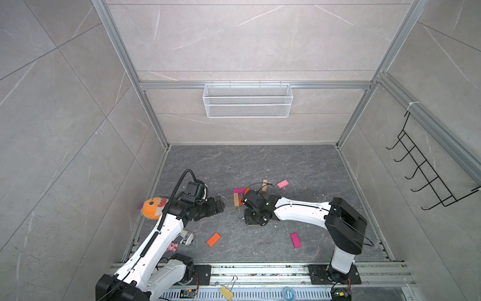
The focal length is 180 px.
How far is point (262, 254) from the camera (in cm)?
80.6
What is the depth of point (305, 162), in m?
1.137
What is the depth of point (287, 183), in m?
1.024
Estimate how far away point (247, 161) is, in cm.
114.1
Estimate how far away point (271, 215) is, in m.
0.629
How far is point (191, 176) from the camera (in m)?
0.702
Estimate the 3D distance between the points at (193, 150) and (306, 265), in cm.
89.9
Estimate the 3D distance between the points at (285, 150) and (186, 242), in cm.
79.1
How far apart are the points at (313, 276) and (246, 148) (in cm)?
76.8
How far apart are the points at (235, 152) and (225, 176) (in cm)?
19.5
